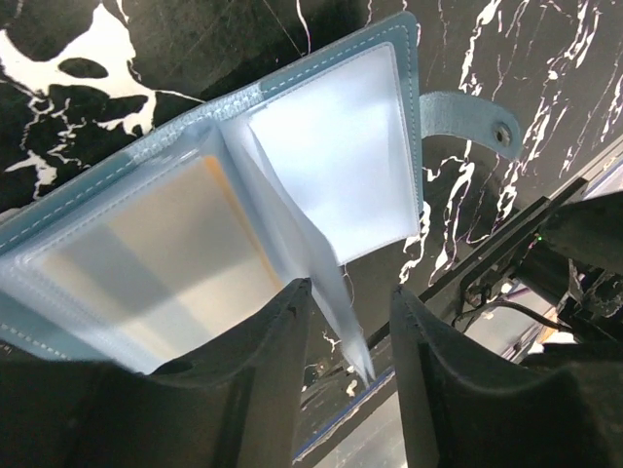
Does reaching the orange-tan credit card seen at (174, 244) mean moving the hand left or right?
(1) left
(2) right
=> (1) left
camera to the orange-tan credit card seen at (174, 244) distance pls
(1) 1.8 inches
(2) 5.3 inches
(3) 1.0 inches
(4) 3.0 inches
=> (2) 5.3 inches
